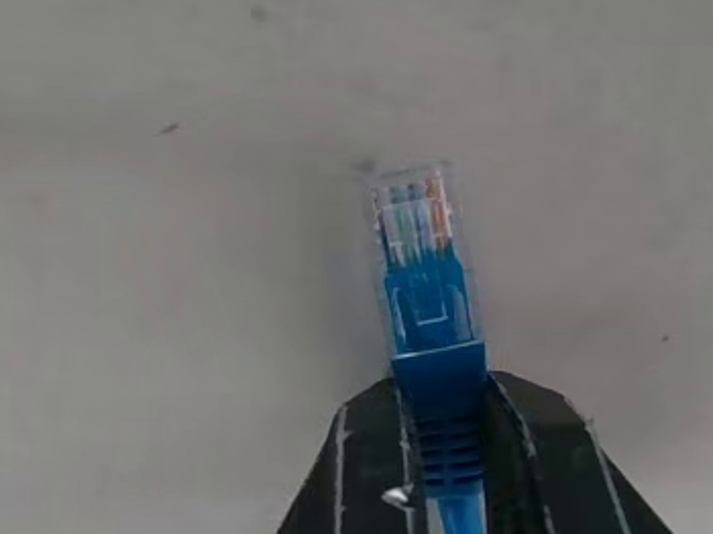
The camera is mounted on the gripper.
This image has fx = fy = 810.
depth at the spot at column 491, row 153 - 10 centimetres
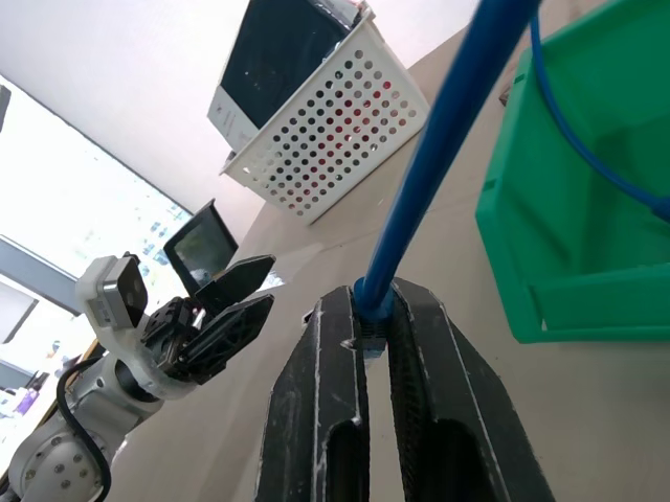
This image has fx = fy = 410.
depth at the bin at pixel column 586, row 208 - 22 centimetres
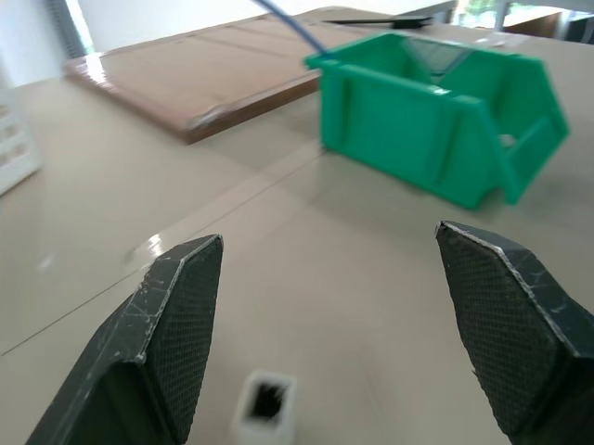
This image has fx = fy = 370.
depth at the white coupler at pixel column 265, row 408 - 12 centimetres
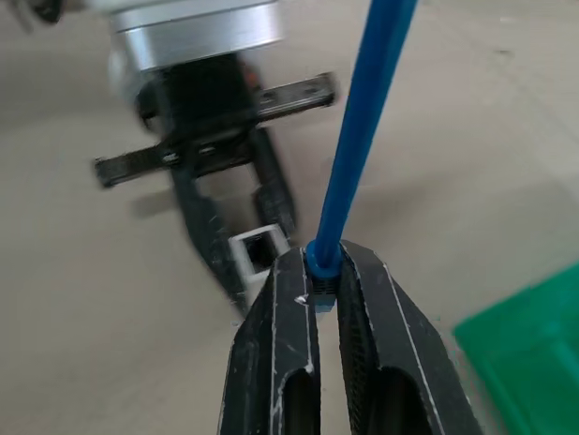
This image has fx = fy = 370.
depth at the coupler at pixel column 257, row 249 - 15 centimetres
